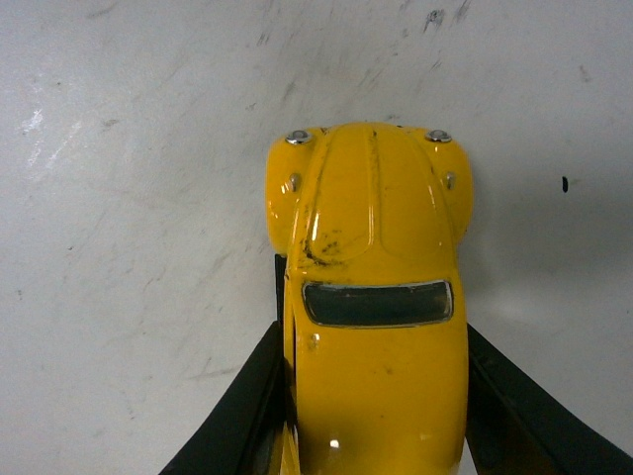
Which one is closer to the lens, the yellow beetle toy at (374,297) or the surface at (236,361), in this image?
The yellow beetle toy at (374,297) is nearer.
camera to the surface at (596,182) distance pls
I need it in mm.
The camera is 110mm from the surface at (596,182).
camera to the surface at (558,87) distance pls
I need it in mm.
About 105mm.
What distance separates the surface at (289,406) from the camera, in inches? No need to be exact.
It's 3in away.
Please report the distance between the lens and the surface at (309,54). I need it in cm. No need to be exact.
10cm from the camera.
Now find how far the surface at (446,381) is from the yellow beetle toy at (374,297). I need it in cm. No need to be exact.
Looks like 2cm.
